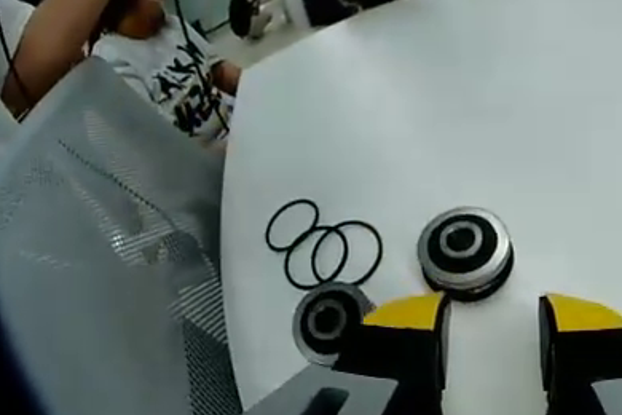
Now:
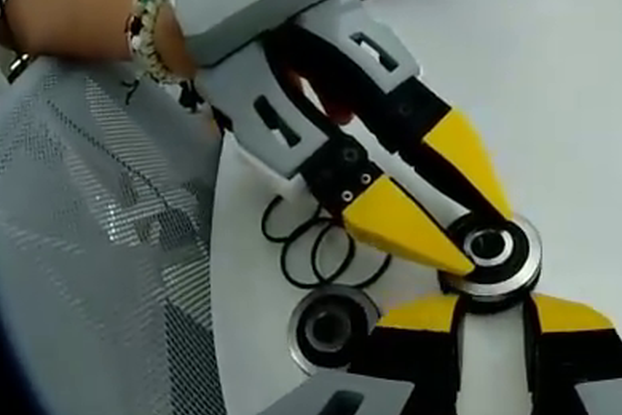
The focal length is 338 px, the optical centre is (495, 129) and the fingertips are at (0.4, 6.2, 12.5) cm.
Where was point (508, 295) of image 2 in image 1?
[482, 283]
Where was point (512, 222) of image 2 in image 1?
[485, 217]
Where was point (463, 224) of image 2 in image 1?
[441, 221]
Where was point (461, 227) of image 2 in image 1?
[440, 224]
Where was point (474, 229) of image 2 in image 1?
[451, 224]
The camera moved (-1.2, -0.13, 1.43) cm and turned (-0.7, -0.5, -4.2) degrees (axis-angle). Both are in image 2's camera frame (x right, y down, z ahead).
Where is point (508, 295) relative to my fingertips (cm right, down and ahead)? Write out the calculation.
Same point in image 1: (482, 283)
Lens distortion: too large to triangulate
Depth by eye: about 11.3 cm
Right of the camera: about 0.5 cm
Down from the camera: about 6.0 cm
From the fingertips = (right, down, depth) - fingertips = (0.5, 6.0, 11.3) - (0.4, 6.2, 12.5) = (0.1, -0.2, -1.2) cm
Between the fingers? yes
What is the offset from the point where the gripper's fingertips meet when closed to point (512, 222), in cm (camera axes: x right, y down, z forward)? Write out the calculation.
Same point in image 1: (485, 217)
Lens distortion: small
Corrected for the turn = (485, 217) rotated by (0.7, 0.5, 4.2) degrees = (482, 212)
Disparity in x = 482 - 512 = -30 px
Pixels from centre = 482 - 495 = -13 px
Depth = (focal length * move right - pixels from centre * move ahead) / disparity = (338 * (-1.2) - (-13) * 1.43) / (-30) = (-405.6 - (-18.59)) / (-30) = -387.01 / (-30) = 12.9 cm
Right of the camera = (x - centre x) * depth / focal length = (512 - 495) * 12.9 / 338 = 0.6 cm
Down from the camera = (y - centre y) * depth / focal length = (222 - 129) * 12.9 / 338 = 3.5 cm
From the fingertips = (right, down, depth) - fingertips = (0.6, 3.5, 12.9) - (0.4, 6.2, 12.5) = (0.2, -2.7, 0.4) cm
Between the fingers? no
